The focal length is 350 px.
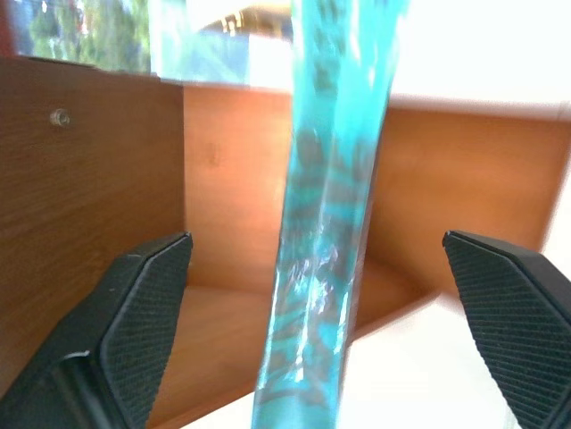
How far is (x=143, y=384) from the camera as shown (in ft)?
0.223

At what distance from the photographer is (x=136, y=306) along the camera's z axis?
6.9 centimetres

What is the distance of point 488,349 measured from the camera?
0.273 feet

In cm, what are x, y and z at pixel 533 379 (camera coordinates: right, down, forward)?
(4.8, 3.2, 6.9)

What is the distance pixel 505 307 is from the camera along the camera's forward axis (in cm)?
7.7

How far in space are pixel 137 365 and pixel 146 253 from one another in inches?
0.98

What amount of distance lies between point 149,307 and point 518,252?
0.082 meters

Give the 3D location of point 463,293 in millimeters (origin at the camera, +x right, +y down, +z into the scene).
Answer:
(48, 21, 96)

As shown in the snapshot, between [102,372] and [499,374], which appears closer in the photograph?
[102,372]

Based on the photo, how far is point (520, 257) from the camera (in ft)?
0.252

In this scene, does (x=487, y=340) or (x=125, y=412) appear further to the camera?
(x=487, y=340)

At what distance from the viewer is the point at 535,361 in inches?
2.66

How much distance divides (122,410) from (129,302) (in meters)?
0.019

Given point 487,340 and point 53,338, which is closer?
point 53,338

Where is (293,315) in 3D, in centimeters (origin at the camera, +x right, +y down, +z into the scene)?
(0.2, 2.7, 9.8)

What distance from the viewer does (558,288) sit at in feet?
0.224

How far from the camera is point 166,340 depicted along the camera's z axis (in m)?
0.080

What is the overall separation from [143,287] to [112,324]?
0.011m

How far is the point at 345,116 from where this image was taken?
0.289 feet

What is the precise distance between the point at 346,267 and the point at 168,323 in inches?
1.85
